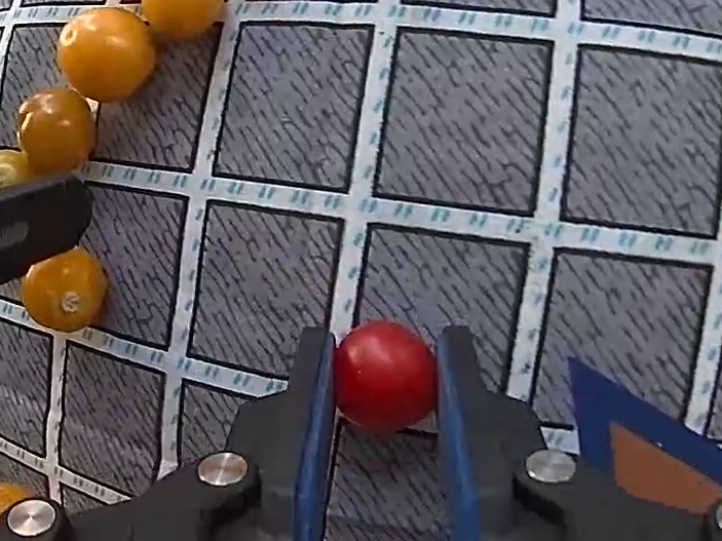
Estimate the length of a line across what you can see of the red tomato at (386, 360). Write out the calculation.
True span ~ 2.2 cm
Endpoints: (386, 319), (386, 433)
Apparent span = 433 - 319 = 114 px
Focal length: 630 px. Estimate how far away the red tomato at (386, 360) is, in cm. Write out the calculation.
Distance from the camera = focal length * true span / apparent span = 630 * 2.2 / 114 = 12.2 cm
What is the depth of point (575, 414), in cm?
12.3
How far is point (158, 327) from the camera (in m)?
0.146
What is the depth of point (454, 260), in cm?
13.2
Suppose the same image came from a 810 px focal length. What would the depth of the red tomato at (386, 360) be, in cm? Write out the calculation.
Distance from the camera = focal length * true span / apparent span = 810 * 2.2 / 114 = 15.6 cm
